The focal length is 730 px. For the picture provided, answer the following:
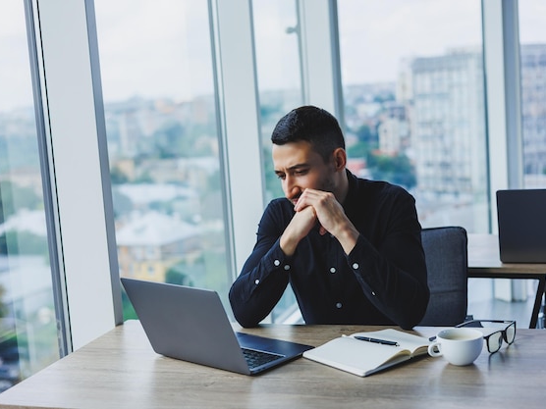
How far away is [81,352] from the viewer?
2072mm

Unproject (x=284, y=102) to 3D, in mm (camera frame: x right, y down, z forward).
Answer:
(67, -609, 4324)

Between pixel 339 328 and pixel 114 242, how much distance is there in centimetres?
80

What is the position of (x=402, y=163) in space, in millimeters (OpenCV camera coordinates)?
(926, -296, 5197)

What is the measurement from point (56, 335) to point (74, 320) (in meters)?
0.09

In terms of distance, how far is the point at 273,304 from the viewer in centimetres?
223

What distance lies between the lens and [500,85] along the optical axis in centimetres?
509

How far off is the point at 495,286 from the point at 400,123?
145cm

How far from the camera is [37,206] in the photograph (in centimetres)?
240

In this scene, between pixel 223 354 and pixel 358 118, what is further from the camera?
pixel 358 118

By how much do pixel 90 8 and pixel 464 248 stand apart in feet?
5.11

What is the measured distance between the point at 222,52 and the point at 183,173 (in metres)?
0.65

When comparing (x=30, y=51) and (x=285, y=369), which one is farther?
(x=30, y=51)

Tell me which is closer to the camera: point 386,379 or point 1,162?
point 386,379

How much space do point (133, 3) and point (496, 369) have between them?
7.11 feet

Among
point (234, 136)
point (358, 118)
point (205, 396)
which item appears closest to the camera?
point (205, 396)

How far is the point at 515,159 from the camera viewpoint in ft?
16.9

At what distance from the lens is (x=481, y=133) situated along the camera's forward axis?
5349 millimetres

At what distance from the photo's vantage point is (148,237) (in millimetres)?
3152

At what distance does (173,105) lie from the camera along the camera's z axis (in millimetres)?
3318

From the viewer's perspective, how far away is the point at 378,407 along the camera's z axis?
150 centimetres

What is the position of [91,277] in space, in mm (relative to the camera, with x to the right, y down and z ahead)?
(-595, 239, 2385)

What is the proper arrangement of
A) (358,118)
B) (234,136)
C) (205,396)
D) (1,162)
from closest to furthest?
(205,396), (1,162), (234,136), (358,118)
